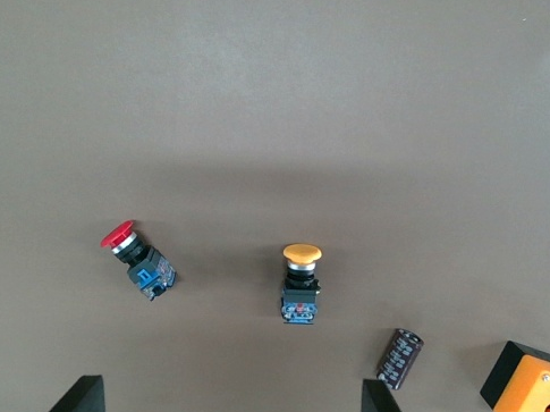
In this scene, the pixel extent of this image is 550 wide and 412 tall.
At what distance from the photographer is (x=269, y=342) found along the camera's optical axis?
48.9 centimetres

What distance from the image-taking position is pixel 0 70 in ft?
1.369

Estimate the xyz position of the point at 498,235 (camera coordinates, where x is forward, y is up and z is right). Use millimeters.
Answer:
(473, -32, 240)

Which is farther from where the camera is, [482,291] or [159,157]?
[482,291]

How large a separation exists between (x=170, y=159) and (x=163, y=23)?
0.416 feet

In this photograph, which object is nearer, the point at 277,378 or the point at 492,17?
the point at 492,17

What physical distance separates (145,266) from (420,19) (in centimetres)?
35.4

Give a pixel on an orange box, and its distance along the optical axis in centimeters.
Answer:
(538, 394), 44.5 centimeters

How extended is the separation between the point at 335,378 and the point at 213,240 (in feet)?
0.712

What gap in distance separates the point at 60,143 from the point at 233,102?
0.176 m

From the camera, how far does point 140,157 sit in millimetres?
440

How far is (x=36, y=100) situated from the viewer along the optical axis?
42.4 cm

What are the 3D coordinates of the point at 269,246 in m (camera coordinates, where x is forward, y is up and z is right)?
(0.465, -0.044, -0.006)

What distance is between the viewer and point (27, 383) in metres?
0.487

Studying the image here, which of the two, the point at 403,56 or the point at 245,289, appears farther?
the point at 245,289

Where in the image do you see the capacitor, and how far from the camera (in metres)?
(398, 356), 0.474 metres

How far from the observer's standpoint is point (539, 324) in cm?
49.8

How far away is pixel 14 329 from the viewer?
0.473m

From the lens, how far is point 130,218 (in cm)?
45.3
